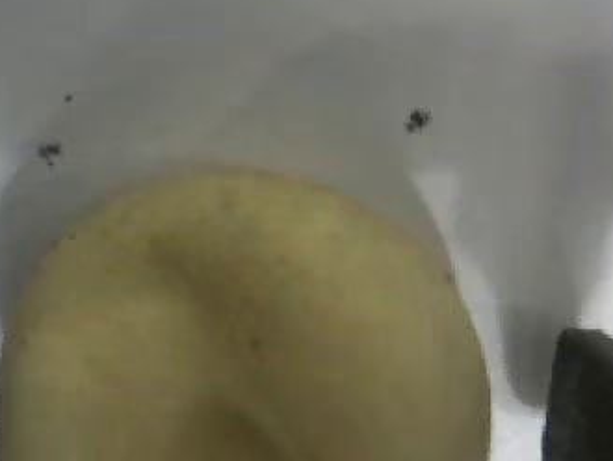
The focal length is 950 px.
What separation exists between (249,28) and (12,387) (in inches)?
1.93

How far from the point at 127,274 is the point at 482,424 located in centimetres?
4.1

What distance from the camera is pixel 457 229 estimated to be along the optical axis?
0.122 meters

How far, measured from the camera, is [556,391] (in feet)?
0.398

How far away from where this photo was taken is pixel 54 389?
10.3 centimetres

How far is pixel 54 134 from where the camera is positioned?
0.116 meters

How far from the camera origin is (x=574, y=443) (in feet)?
0.382

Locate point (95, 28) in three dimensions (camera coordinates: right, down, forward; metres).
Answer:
(-0.025, -0.024, 0.111)

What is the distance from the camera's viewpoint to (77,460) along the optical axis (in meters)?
0.103

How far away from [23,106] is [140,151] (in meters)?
0.015

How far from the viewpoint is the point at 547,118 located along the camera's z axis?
0.117 metres

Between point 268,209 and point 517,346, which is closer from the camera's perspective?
point 268,209

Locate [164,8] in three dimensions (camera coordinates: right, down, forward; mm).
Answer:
(-17, -26, 110)

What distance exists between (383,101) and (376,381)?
0.116 feet

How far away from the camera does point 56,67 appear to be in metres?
0.112

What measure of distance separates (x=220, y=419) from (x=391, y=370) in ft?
0.059

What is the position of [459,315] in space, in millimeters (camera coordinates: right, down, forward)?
(17, 9, 110)

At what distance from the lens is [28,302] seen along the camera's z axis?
10.7 centimetres

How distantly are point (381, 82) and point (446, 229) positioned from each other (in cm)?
2.1
